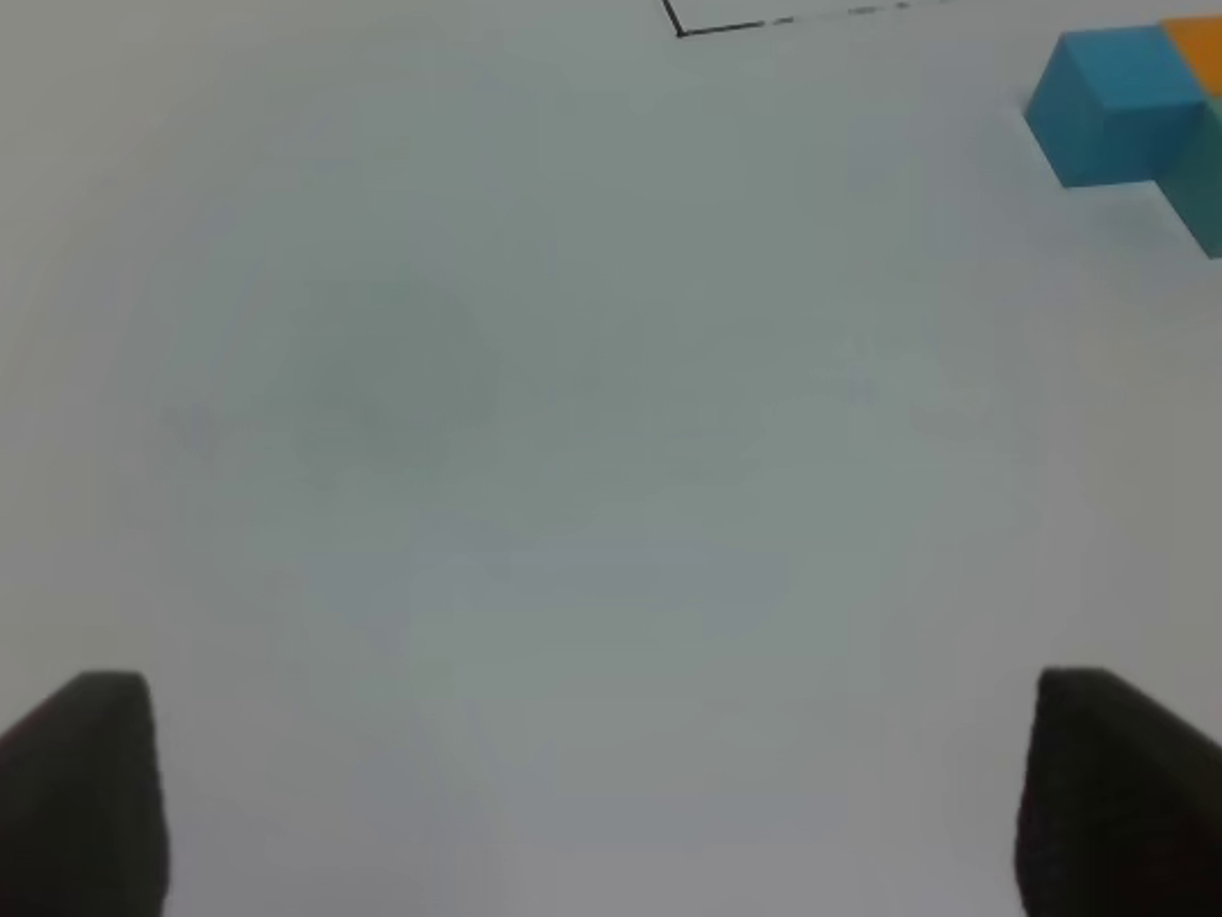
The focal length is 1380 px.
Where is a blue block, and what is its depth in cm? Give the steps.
Pixel: (1115, 108)
Edge pixels: (1026, 114), (1205, 98)
Apparent size = sqrt((1205 - 1026)^2 + (114 - 98)^2) = 180 px
Actual size ≈ 6.2 cm
Distance = focal length * actual size / apparent size = 1380 * 6.2 / 180 = 47.5 cm
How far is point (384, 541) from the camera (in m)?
0.383
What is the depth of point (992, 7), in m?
0.553
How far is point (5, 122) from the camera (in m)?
0.472
